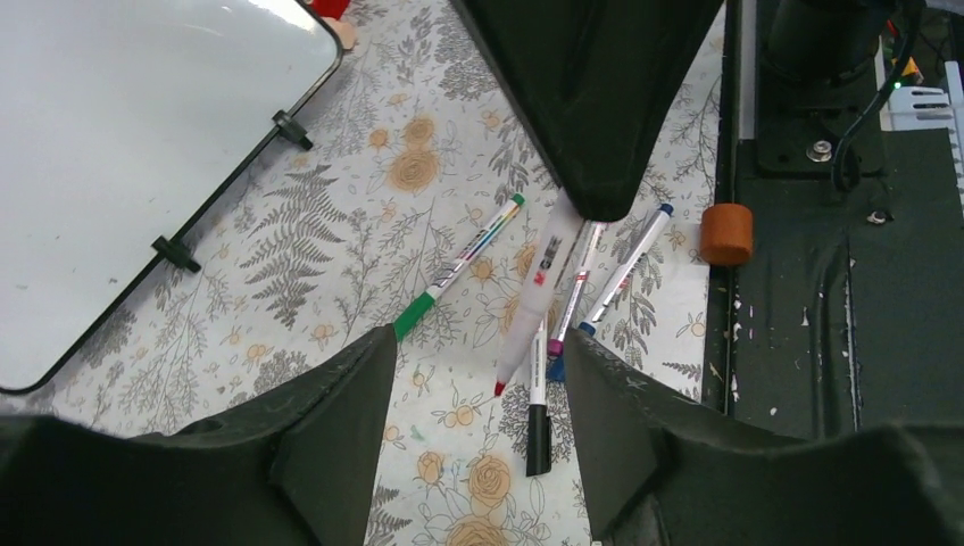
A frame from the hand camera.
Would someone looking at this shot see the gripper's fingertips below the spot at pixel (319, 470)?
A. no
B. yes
A.
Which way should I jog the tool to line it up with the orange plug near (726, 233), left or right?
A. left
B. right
B.
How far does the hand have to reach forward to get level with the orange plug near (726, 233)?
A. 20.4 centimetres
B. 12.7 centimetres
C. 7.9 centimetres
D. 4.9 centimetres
B.
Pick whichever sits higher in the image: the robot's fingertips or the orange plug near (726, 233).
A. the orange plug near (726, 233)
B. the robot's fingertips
A.
